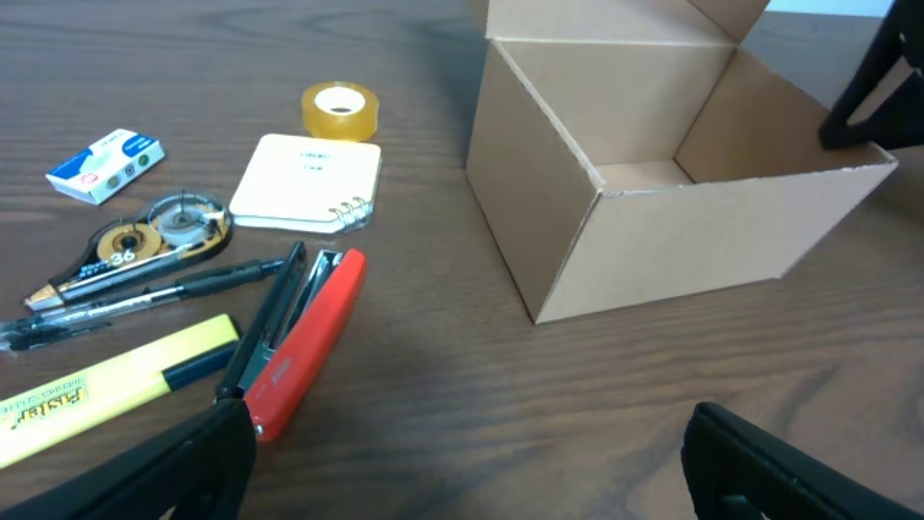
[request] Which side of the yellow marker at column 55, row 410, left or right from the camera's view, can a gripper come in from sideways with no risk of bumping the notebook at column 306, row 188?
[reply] left
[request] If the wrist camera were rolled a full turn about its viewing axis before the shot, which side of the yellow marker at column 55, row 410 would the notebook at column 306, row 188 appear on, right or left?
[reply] right
